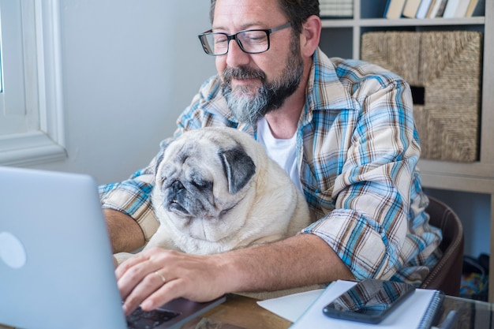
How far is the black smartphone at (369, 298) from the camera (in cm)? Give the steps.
Edges: (322, 312), (415, 287)
True size across the line of sight ≈ 13.5 cm
Size in the image = √((415 - 322)² + (312 - 287)²) = 96 px
Focal length ≈ 620 px
Distance = focal length · true size / size in the image = 620 · 13.5 / 96 = 87.2 cm
